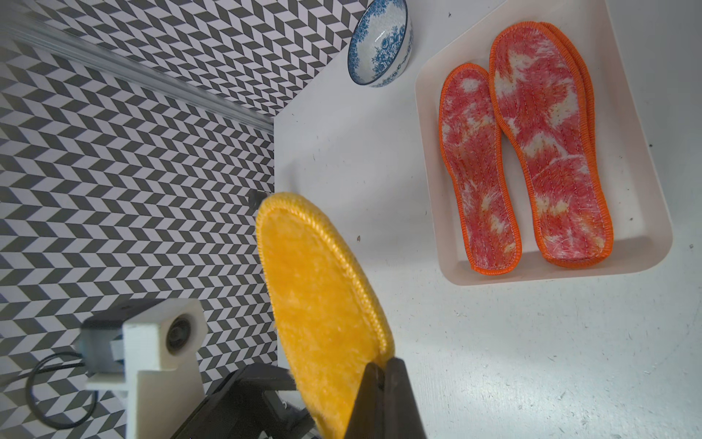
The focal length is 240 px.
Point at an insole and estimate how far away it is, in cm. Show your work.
Pixel: (469, 130)
Opposite edges: (457, 67), (495, 274)
Span in the image = sqrt((495 - 457)^2 + (274 - 67)^2) = 210 px
Actual span: about 24.4 cm
Depth = focal length * actual span / span in the image = 240 * 24.4 / 210 = 27.9 cm
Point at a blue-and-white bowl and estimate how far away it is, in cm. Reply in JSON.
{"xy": [381, 40], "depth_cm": 40.7}
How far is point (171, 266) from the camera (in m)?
0.526
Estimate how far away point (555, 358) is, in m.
0.240
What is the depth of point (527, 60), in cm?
25.5
